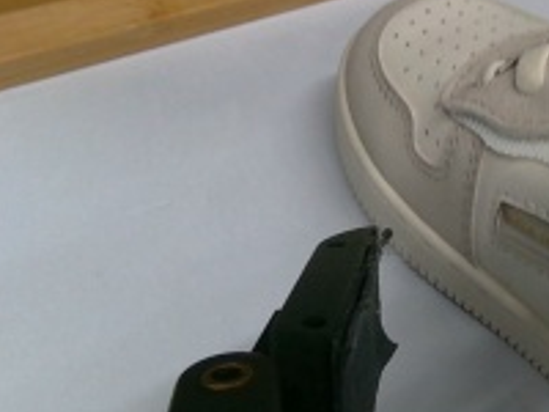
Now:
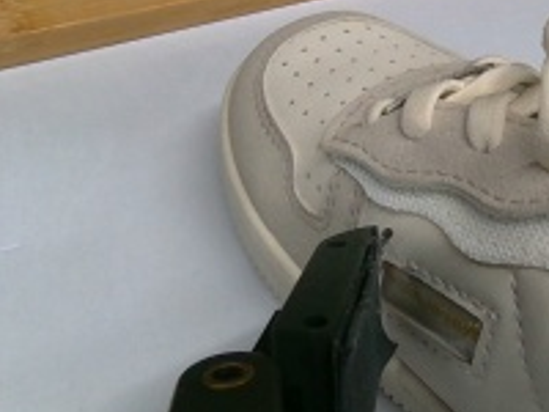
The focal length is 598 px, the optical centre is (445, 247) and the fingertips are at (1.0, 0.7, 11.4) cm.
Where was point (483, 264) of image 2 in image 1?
out of view
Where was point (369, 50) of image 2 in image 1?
[470, 21]
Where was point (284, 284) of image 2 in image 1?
[401, 230]
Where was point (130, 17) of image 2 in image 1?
[246, 1]
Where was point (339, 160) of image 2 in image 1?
[457, 116]
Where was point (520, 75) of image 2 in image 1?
out of view
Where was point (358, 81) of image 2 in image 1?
[464, 48]
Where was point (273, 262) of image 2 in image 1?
[392, 213]
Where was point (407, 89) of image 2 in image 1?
[514, 52]
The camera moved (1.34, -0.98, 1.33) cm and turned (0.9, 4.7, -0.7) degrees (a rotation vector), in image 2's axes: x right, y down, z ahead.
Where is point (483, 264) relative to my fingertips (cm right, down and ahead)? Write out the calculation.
Same point in image 1: out of view, so can't triangulate
Depth by eye ≈ 10.4 cm
Right of the camera = (x - centre x) × depth / focal length = (483 - 445) × 10.4 / 598 = 0.7 cm
Down from the camera = (y - centre y) × depth / focal length = (264 - 247) × 10.4 / 598 = 0.3 cm
From the fingertips = (right, down, depth) - fingertips = (0.7, 0.3, 10.4) - (1.0, 0.7, 11.4) = (-0.3, -0.4, -1.0) cm
Is that point where the fingertips would close? yes
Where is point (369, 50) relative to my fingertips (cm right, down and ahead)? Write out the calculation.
Same point in image 1: (470, 21)
Lens distortion: small
Corrected for the turn = (470, 21) rotated by (-0.9, -4.7, 0.7) degrees = (424, 32)
Shift in x = 424 - 369 = 55 px
Pixels from centre = 424 - 445 = -21 px
Depth = (focal length × move right - pixels from centre × move ahead) / shift = (598 × 1.34 - (-21) × 1.33) / 55 = (801.32 - (-27.93)) / 55 = 829.25 / 55 = 15.1 cm
Right of the camera = (x - centre x) × depth / focal length = (369 - 445) × 15.1 / 598 = -1.9 cm
Down from the camera = (y - centre y) × depth / focal length = (50 - 247) × 15.1 / 598 = -5.0 cm
From the fingertips = (right, down, depth) - fingertips = (-1.9, -5.0, 15.1) - (1.0, 0.7, 11.4) = (-2.9, -5.7, 3.7) cm
Is that point where the fingertips would close? no
